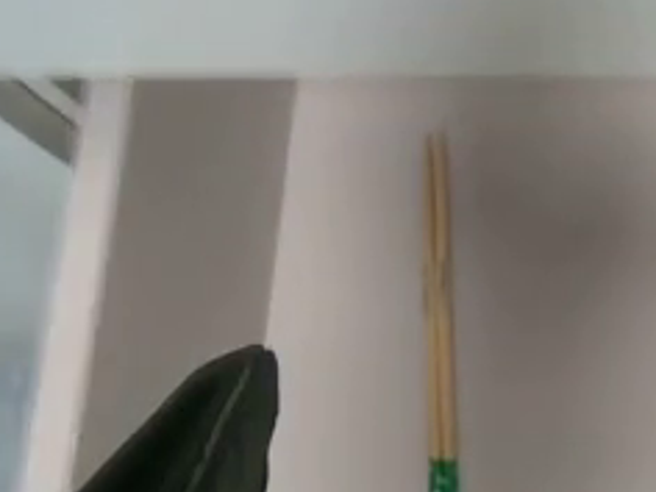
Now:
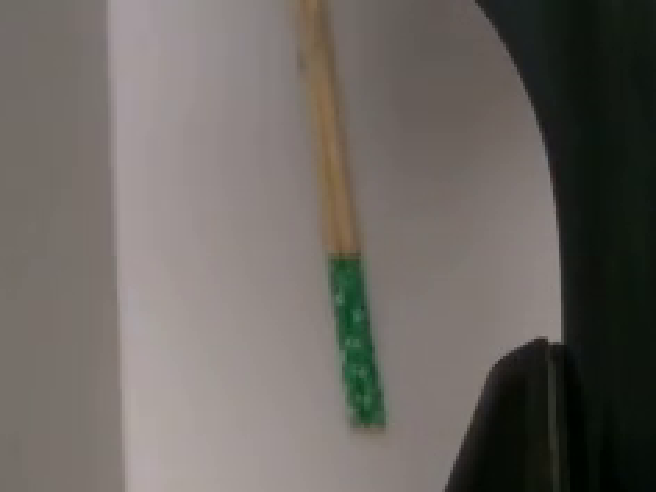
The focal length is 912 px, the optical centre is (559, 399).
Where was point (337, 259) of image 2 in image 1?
[437, 462]
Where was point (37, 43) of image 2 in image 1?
[223, 275]
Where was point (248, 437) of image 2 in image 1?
out of view
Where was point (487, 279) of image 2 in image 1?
[566, 491]
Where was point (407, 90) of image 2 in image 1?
[511, 327]
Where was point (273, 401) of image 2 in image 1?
out of view
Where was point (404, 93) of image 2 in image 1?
[508, 329]
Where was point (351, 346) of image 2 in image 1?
out of view
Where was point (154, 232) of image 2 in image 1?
[285, 429]
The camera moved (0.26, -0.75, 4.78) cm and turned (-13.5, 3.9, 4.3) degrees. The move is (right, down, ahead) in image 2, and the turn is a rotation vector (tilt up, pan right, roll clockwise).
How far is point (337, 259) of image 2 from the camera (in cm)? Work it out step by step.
Match in image 1: (437, 462)
Lens distortion: small
Without the rotation = (437, 462) rotated by (13.5, -3.9, -4.3) degrees = (368, 257)
Shift in x = 368 - 337 = 31 px
Pixels from centre = 368 - 559 = -191 px
Depth = (focal length * move right - pixels from centre * move ahead) / shift = (912 * 0.26 - (-191) * 4.78) / 31 = (237.12 - (-912.98)) / 31 = 1150.1 / 31 = 37.1 cm
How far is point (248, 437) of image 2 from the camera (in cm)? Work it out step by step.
Match in image 1: out of view, so can't triangulate
Estimated depth ~ 37.6 cm
